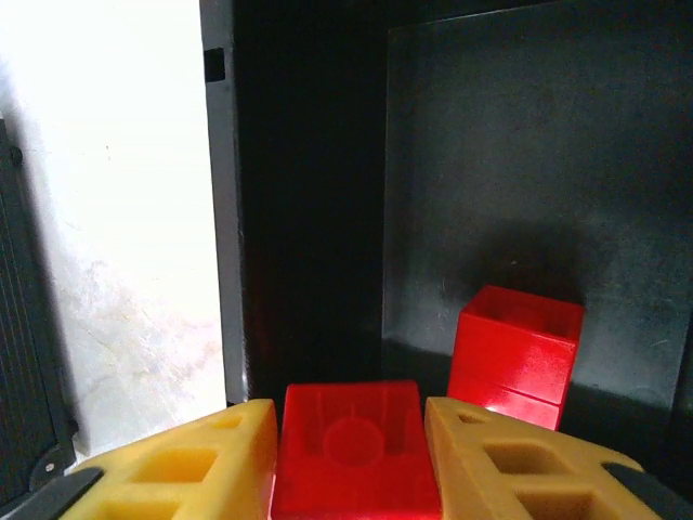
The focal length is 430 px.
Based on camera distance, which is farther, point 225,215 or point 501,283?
point 501,283

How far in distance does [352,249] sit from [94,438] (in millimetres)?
322

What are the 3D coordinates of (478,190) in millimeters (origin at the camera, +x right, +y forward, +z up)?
(46, 143, 24)

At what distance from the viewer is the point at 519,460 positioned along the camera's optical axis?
0.07m

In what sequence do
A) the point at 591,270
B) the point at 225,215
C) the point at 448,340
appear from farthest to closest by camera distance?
the point at 448,340, the point at 591,270, the point at 225,215

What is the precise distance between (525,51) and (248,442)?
130 millimetres

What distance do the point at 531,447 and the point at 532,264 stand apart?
0.269 feet

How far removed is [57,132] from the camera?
279 millimetres

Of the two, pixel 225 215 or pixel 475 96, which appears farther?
pixel 475 96

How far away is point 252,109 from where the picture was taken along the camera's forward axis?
9.9 centimetres

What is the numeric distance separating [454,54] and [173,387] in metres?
0.24

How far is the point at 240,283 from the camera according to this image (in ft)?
0.34

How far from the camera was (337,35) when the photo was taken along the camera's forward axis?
0.12 metres

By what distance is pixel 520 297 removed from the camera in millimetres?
134

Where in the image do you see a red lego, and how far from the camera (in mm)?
(353, 472), 79 mm

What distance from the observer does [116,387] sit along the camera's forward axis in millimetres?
310

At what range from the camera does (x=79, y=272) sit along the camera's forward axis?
0.30m

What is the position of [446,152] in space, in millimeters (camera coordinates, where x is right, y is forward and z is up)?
(36, 146, 37)
